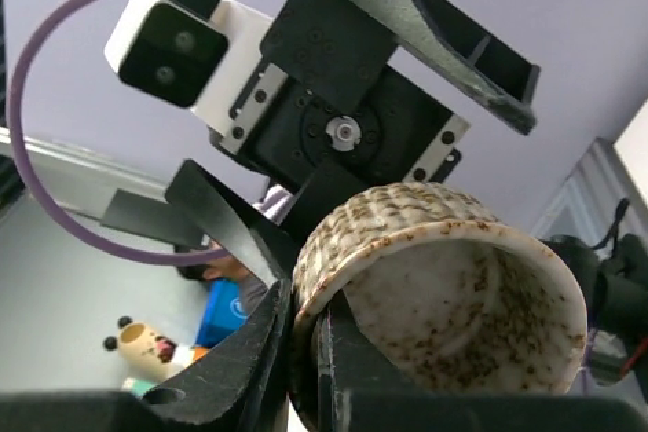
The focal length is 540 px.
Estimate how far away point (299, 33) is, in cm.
22.8
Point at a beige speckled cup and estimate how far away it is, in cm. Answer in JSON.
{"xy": [468, 301], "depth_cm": 16.3}
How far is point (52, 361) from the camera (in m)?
2.62
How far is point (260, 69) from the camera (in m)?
0.24
